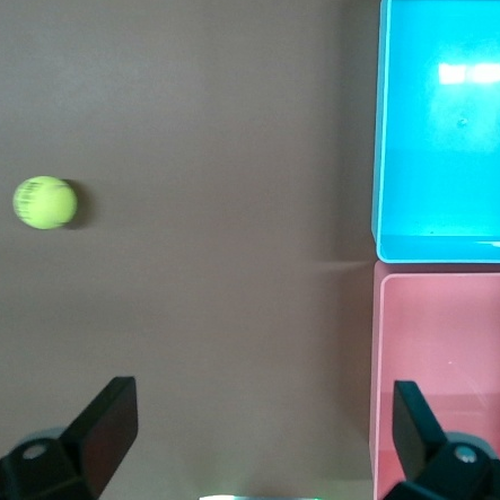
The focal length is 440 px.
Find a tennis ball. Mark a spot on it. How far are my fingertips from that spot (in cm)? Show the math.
Where the fingertips would meet: pixel (268, 389), depth ≈ 16.4 cm
Tennis ball: pixel (44, 201), depth ≈ 53.7 cm
Ahead = object depth − fingertip depth = 53.7 − 16.4 = 37.3 cm
Right of the fingertips ≈ -30.2 cm
Down from the fingertips ≈ -9.6 cm
Total distance = √(ahead² + right² + down²) = √(37.3² + (-30.2)² + (-9.6)²) = 48.9 cm
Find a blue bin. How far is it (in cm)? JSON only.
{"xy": [499, 47], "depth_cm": 54.5}
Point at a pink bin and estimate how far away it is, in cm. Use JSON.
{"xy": [487, 341], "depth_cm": 62.3}
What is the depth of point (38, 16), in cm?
54.2
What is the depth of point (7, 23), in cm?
54.3
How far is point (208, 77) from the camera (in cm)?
55.4
